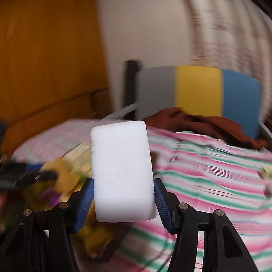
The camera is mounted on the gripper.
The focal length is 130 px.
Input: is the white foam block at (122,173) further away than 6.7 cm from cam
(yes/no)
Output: Yes
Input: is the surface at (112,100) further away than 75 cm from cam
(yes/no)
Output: Yes
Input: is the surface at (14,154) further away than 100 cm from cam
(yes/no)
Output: No
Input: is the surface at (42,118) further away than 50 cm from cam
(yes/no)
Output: Yes
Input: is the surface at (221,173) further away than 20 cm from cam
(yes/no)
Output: Yes
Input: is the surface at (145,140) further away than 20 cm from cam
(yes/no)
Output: No
